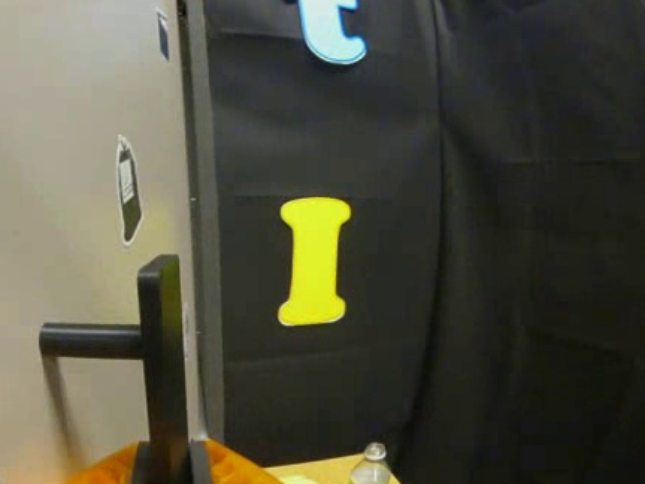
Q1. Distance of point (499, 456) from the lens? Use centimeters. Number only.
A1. 87.4

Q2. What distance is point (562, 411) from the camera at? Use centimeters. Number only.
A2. 76.5

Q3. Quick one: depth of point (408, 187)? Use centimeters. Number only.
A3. 97.7

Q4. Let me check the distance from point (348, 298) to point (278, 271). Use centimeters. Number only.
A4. 15.8

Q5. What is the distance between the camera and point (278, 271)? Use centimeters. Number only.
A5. 89.8

